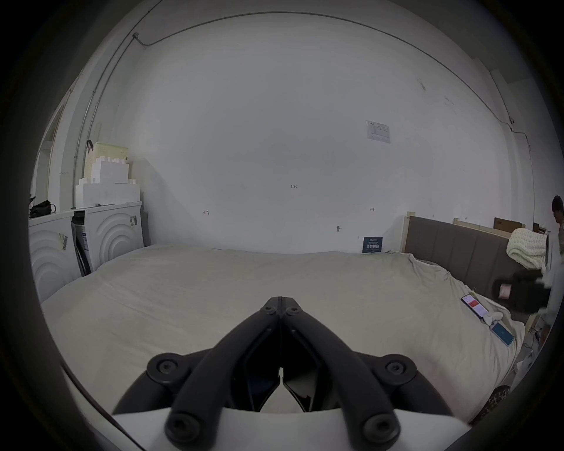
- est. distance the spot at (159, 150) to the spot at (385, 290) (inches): 73
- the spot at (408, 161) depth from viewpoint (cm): 108
